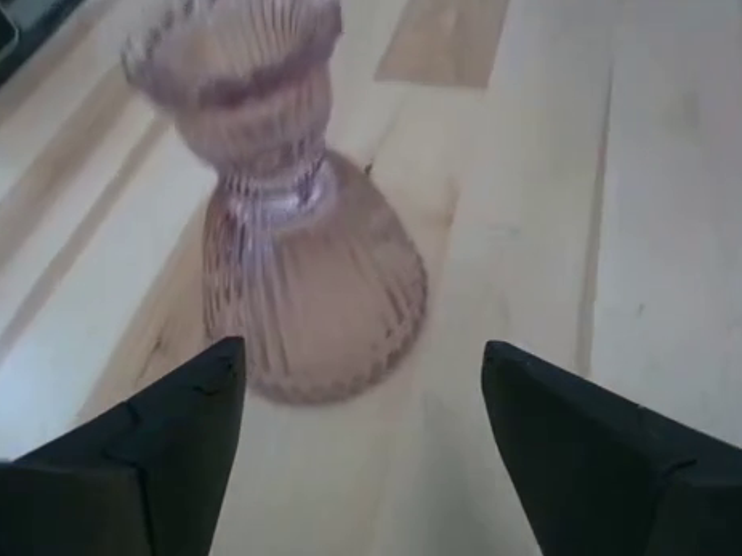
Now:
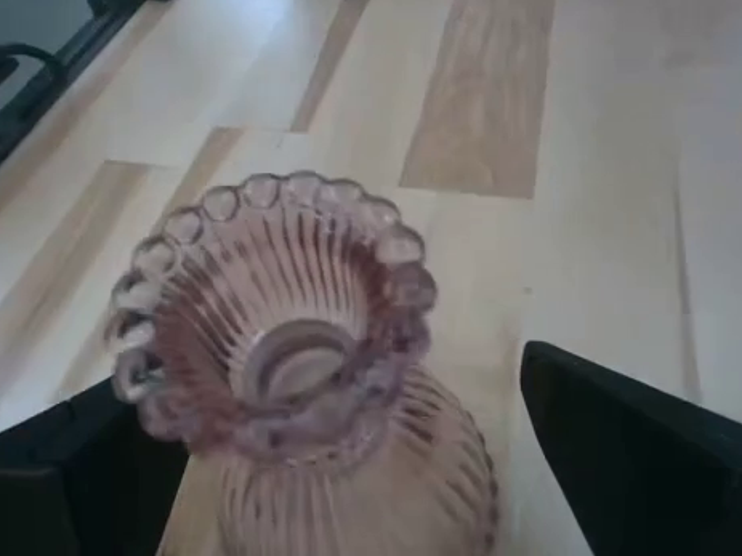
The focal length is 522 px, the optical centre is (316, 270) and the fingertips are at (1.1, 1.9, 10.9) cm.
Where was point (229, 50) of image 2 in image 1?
out of view
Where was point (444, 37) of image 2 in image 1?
out of view
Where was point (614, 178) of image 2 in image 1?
[557, 74]
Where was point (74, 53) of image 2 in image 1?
out of view
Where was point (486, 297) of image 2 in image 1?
[437, 161]
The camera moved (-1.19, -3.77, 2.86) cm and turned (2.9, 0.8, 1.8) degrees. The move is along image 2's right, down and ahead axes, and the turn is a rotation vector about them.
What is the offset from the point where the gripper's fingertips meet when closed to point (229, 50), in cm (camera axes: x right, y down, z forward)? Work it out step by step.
In image 1: out of view, so can't triangulate
Depth ~ 26.1 cm
Right of the camera = (x - centre x) * depth / focal length = (229 - 316) * 26.1 / 522 = -4.4 cm
Down from the camera = (y - centre y) * depth / focal length = (50 - 270) * 26.1 / 522 = -11.0 cm
Offset = (right, down, depth) - fingertips = (-4.4, -11.0, 26.1) - (1.1, 1.9, 10.9) = (-5.5, -12.9, 15.2) cm
Is that point where the fingertips would close? no
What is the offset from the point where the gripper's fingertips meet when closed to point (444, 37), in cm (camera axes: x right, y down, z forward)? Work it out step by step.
In image 1: out of view, so can't triangulate
Depth ~ 23.6 cm
Right of the camera = (x - centre x) * depth / focal length = (444 - 316) * 23.6 / 522 = 5.8 cm
Down from the camera = (y - centre y) * depth / focal length = (37 - 270) * 23.6 / 522 = -10.5 cm
Offset = (right, down, depth) - fingertips = (5.8, -10.5, 23.6) - (1.1, 1.9, 10.9) = (4.7, -12.4, 12.7) cm
Is that point where the fingertips would close? no
